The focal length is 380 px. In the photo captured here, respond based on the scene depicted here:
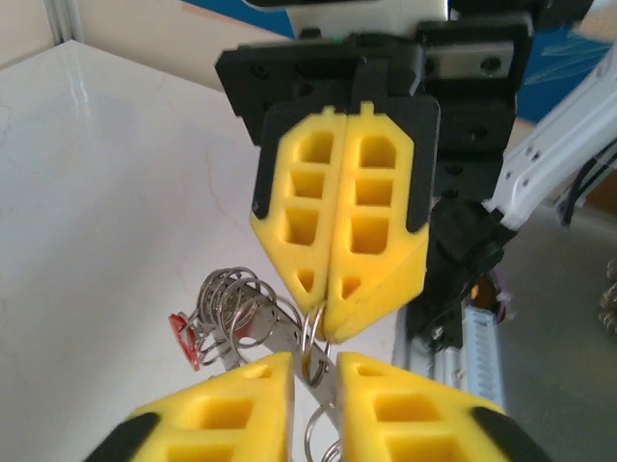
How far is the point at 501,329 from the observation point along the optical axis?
492mm

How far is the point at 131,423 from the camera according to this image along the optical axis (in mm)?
63

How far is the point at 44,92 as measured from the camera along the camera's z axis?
607 millimetres

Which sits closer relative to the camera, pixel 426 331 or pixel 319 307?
pixel 319 307

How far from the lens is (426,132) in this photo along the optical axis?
0.341ft

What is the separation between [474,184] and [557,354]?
0.46 meters

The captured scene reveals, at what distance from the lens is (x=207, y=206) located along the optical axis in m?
0.52

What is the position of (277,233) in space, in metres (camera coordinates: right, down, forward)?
(-0.009, 0.001, 0.108)

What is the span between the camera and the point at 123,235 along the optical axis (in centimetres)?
45.6

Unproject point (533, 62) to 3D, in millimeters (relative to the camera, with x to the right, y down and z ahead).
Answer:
(349, -262, 583)

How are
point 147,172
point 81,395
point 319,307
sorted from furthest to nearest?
point 147,172
point 81,395
point 319,307

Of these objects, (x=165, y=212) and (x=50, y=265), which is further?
(x=165, y=212)

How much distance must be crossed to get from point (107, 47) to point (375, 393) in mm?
903

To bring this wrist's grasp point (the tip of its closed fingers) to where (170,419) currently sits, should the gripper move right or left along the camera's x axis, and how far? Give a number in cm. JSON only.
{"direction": "left", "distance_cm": 2.5}

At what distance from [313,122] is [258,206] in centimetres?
3.0

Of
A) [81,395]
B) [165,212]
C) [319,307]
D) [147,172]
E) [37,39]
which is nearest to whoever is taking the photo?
[319,307]

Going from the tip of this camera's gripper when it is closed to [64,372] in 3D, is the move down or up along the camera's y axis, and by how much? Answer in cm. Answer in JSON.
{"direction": "down", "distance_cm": 9.4}

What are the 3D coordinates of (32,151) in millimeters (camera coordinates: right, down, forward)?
(-378, -108, 513)

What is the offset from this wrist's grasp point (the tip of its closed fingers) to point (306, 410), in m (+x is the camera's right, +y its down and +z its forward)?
(-0.004, 0.140, 0.272)

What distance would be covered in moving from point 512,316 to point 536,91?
1.208 ft

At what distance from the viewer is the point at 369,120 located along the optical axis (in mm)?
108

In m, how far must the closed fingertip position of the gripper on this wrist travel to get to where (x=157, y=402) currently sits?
0.04

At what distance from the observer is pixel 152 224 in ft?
1.57

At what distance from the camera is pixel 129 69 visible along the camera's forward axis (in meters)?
0.71

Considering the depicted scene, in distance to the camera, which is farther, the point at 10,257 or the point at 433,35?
the point at 10,257

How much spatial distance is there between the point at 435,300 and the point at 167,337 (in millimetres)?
315

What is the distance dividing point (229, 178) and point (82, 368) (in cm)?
31.5
